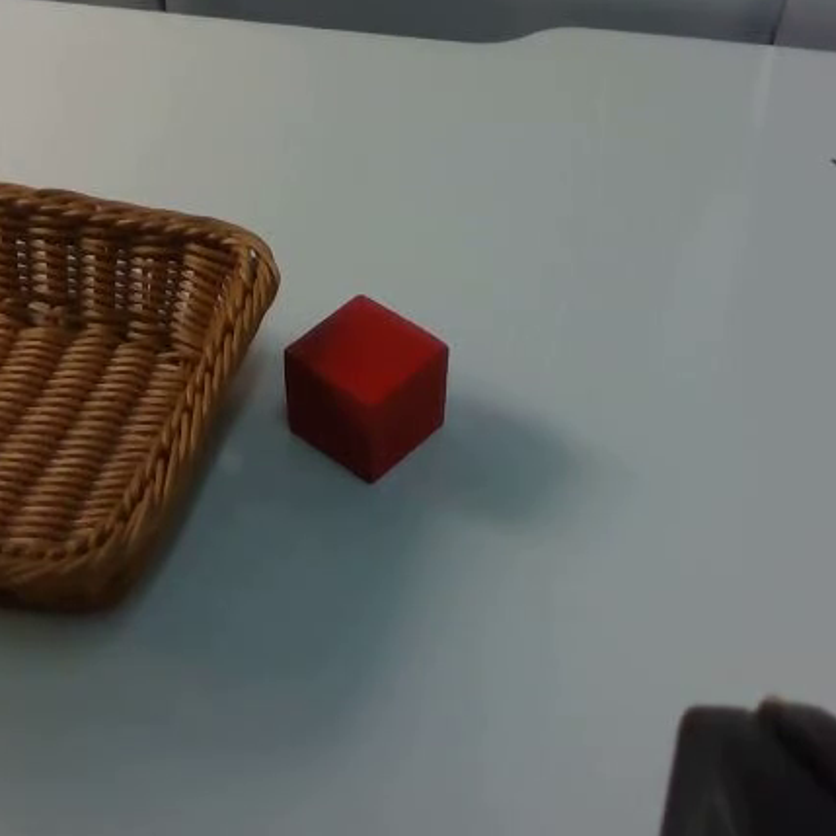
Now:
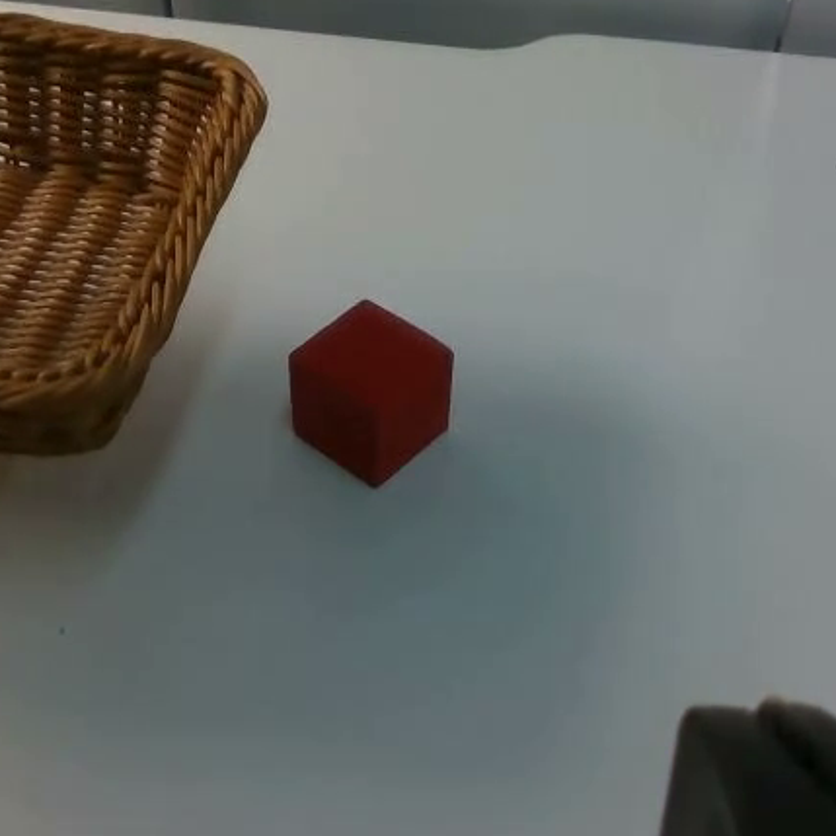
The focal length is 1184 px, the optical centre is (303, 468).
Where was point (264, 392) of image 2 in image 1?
[259, 389]
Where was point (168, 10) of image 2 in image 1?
[162, 3]
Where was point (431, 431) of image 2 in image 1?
[427, 427]
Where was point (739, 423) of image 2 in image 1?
[735, 419]
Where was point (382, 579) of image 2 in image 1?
[379, 577]
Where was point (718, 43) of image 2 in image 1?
[712, 37]
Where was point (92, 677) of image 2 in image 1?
[89, 676]
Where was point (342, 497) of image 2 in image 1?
[338, 495]
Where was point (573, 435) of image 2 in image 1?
[570, 431]
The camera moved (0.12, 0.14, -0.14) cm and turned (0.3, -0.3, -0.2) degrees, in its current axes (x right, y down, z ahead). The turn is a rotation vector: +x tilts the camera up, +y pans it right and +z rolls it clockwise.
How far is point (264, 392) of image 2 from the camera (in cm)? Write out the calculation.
Same point in image 1: (259, 389)
Lens distortion: small
Without the rotation = (259, 389) rotated by (-0.3, 0.3, 0.2) degrees = (265, 395)
Parallax in y = 395 - 392 = 3 px, too small to triangulate
Depth by eye ≈ 55.0 cm
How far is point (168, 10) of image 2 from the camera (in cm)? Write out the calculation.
Same point in image 1: (162, 3)
Lens distortion: small
Without the rotation = (162, 3) rotated by (-0.3, 0.3, 0.2) degrees = (170, 10)
Parallax in x = 170 - 168 = 2 px, too small to triangulate
Depth by eye ≈ 85.4 cm
